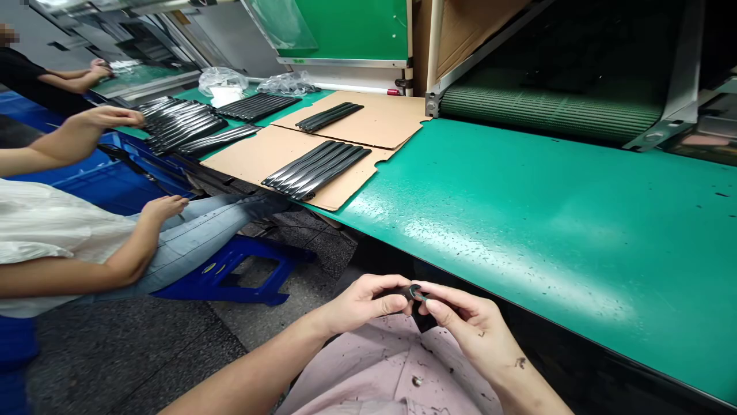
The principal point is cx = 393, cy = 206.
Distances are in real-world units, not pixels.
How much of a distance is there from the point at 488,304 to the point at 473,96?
1.887ft

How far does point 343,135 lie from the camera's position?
51.6 centimetres

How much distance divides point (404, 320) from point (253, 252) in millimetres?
874

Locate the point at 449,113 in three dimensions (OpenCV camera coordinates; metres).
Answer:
(0.157, -0.349, 0.515)

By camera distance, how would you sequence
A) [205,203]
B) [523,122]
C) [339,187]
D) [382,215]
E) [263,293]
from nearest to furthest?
[382,215]
[339,187]
[523,122]
[205,203]
[263,293]

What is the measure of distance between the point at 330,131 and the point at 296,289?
48.81 inches

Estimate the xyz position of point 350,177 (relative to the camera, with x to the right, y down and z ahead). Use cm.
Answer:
(-9.7, -8.8, 40.7)

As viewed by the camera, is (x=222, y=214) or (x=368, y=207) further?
(x=222, y=214)

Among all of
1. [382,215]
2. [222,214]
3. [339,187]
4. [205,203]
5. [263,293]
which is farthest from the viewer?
[263,293]

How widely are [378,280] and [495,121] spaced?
57.0cm

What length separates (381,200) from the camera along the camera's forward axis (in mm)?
365

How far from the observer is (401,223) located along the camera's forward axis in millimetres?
328

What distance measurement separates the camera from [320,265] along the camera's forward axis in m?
1.198

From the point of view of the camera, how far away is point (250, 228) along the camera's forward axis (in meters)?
1.484

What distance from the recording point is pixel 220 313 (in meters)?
1.160

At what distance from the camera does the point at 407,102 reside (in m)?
0.626

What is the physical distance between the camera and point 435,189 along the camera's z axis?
371mm

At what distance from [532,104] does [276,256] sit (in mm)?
1311

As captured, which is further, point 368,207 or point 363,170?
point 363,170

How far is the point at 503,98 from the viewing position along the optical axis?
43.3 centimetres

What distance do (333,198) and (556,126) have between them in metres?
0.541

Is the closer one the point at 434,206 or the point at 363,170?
the point at 434,206

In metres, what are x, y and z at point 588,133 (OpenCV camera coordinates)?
(0.425, -0.211, 0.398)
